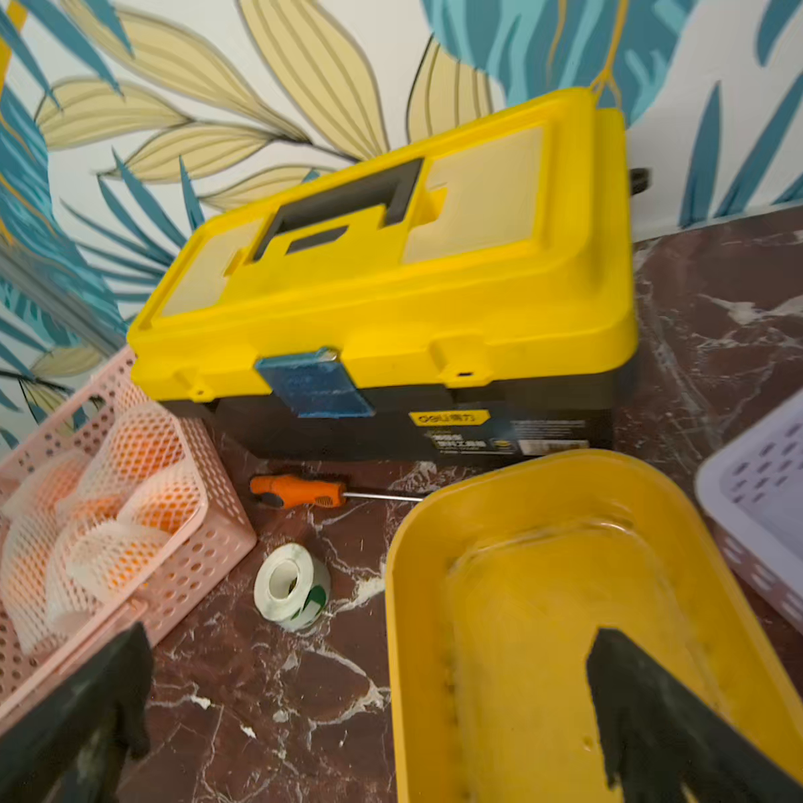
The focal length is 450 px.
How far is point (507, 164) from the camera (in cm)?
24.8
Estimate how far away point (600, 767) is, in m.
0.23
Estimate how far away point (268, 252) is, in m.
0.33
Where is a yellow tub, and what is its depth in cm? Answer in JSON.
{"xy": [565, 545], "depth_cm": 29.3}
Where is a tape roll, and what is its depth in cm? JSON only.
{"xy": [293, 581], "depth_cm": 35.6}
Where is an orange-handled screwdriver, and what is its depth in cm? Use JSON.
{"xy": [280, 492], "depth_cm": 40.2}
